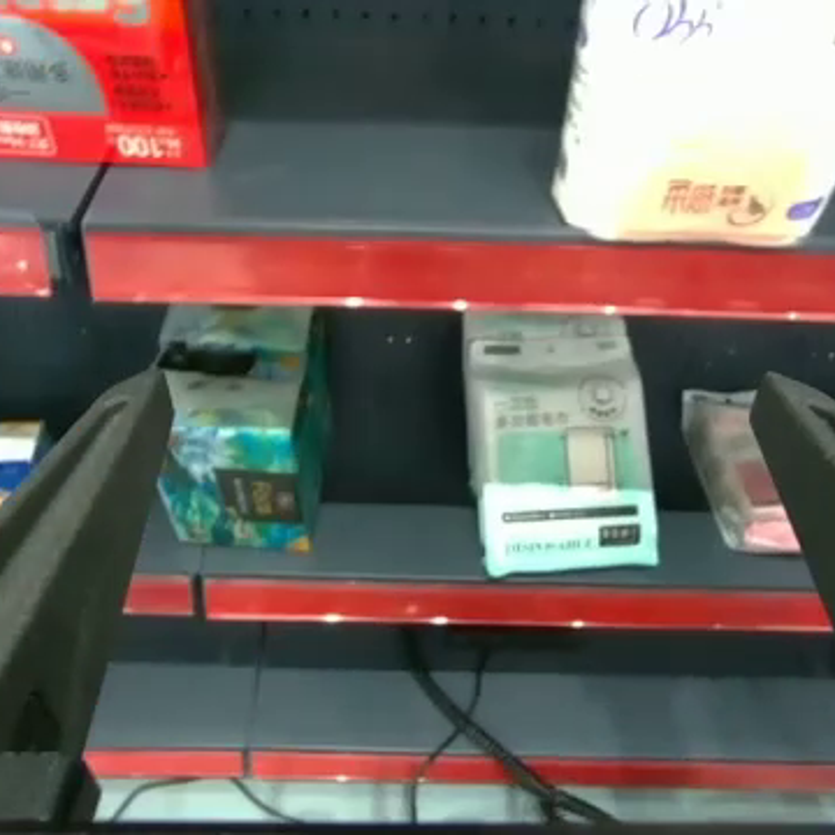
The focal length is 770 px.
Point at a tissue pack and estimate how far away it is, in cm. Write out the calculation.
Location: (557, 425)
Endpoints: (469, 447), (645, 434)
Apparent size = sqrt((645 - 469)^2 + (447 - 434)^2) = 176 px
True size: about 17.0 cm
Distance from the camera = focal length * true size / apparent size = 770 * 17.0 / 176 = 74.4 cm
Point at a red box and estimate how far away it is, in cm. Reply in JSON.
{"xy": [31, 80], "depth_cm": 43.3}
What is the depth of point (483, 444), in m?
0.722
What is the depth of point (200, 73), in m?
0.450
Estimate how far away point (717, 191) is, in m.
0.421
